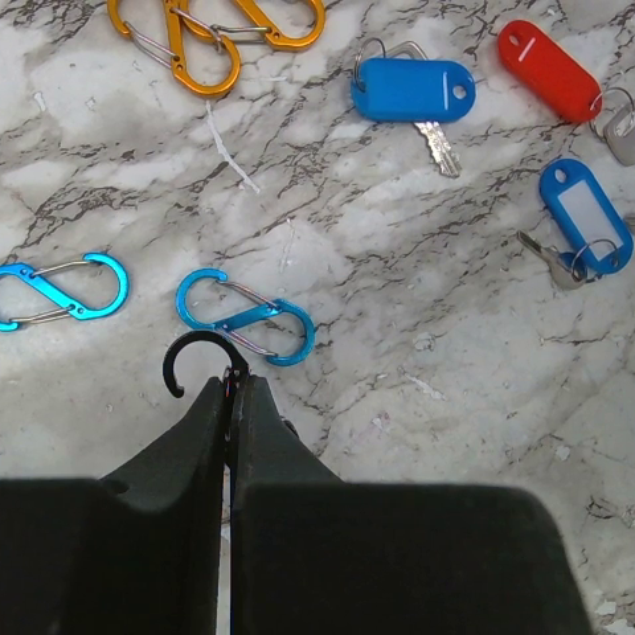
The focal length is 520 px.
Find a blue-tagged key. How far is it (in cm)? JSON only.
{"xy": [597, 234], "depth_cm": 19.7}
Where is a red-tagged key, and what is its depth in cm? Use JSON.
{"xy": [539, 62], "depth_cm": 19.2}
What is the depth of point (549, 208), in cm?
19.9
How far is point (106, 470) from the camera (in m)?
0.183
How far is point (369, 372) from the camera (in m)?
0.193
